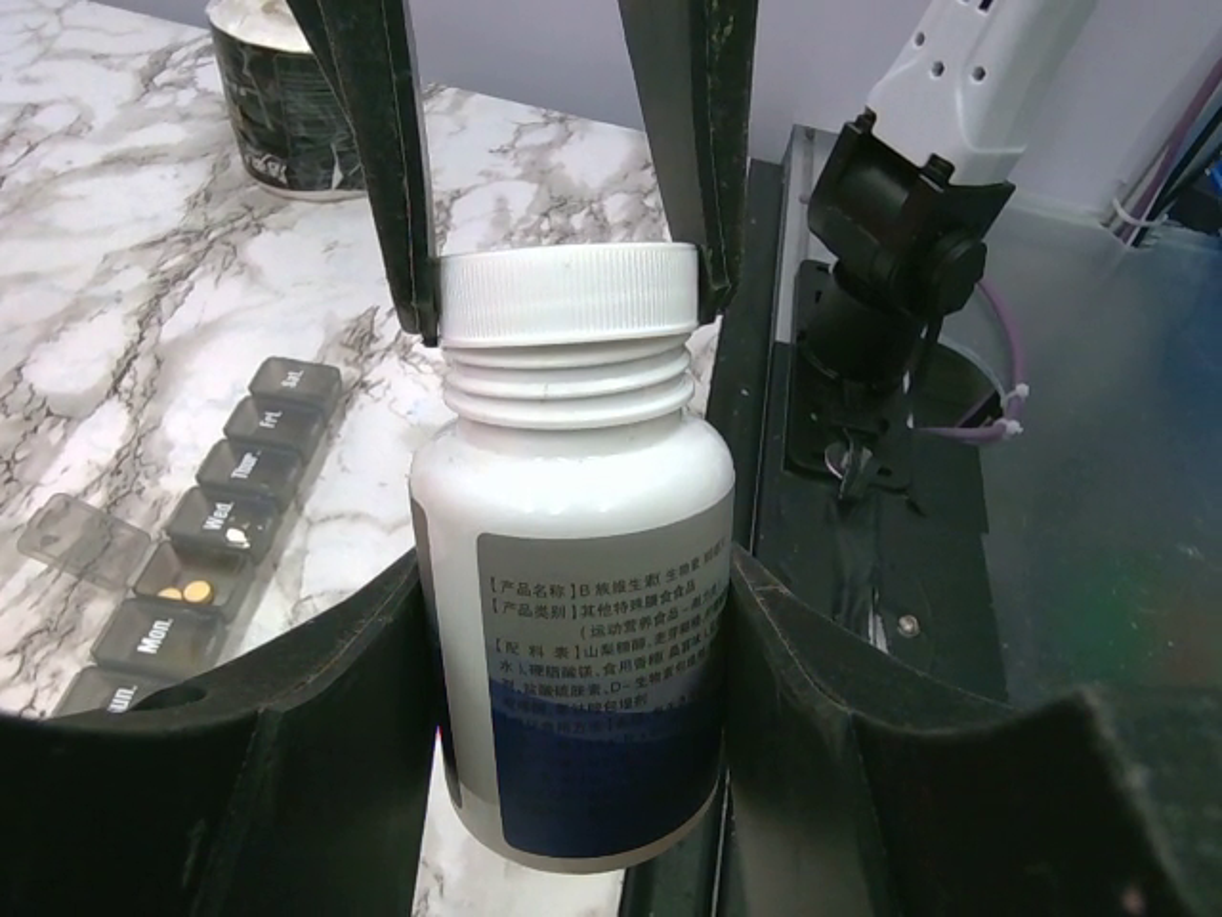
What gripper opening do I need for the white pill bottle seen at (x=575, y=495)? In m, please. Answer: about 0.045 m
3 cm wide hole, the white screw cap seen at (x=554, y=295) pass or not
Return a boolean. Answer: true
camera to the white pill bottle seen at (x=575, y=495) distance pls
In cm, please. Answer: about 9.6 cm
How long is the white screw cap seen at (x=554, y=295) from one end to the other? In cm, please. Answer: about 3.4 cm
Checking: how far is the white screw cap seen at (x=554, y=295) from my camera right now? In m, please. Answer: about 0.090 m
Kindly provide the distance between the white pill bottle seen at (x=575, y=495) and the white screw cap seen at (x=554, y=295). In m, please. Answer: about 0.025 m
